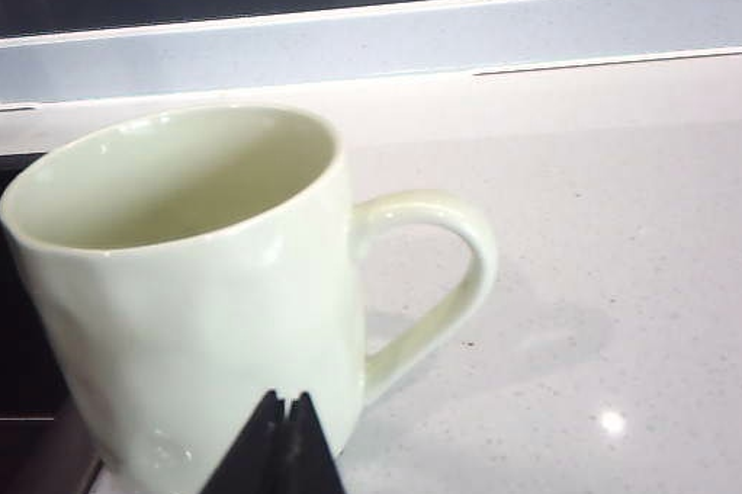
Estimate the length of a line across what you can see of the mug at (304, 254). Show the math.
Actual size ≈ 10.4 cm
Edge pixels: (58, 360), (447, 194)
Size in the image = √((447 − 58)² + (360 − 194)²) = 423 px
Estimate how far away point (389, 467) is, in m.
0.191
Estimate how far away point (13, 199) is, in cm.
16.7
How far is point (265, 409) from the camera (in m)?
0.091
